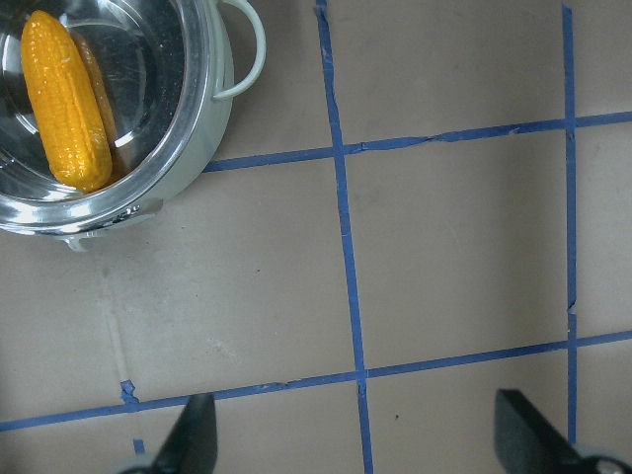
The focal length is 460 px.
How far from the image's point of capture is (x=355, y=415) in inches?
19.69

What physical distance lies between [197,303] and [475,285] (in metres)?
0.290

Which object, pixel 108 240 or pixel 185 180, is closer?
pixel 185 180

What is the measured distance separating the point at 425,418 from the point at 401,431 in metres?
0.030

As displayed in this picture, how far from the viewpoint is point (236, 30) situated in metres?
0.421

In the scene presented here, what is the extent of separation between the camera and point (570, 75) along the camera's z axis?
17.77 inches

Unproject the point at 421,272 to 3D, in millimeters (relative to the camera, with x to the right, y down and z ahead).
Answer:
(103, 40, 477)

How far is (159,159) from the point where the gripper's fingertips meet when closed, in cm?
22.8

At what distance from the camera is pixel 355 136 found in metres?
0.447

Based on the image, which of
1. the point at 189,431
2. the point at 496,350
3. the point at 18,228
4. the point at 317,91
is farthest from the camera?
the point at 496,350

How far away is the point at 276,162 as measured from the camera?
1.462 feet

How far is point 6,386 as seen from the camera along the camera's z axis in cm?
46.5

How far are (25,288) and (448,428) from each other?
46.9 centimetres

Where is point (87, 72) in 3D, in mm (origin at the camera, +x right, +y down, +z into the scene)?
(-192, -132, 372)

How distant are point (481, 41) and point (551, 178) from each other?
6.11 inches

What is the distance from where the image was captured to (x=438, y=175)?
460mm

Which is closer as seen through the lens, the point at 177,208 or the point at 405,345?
the point at 177,208

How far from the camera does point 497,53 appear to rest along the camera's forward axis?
44.2 centimetres

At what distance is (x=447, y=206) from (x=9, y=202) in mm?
378

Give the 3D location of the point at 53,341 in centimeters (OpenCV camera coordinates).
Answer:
(-27.2, 10.9, 46.1)

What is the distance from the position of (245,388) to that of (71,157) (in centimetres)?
28.4

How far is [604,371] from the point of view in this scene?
51.4 cm

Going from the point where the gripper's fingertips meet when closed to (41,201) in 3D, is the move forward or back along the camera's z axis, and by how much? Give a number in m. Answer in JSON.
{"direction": "forward", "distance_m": 0.165}

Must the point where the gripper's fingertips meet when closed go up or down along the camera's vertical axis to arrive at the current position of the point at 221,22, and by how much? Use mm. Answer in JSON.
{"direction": "up", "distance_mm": 208}

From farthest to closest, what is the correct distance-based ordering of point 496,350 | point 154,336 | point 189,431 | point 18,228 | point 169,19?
point 496,350
point 154,336
point 169,19
point 18,228
point 189,431

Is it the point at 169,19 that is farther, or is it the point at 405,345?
the point at 405,345

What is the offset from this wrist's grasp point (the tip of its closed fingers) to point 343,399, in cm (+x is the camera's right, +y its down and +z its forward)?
(1.2, 12.0, 33.6)
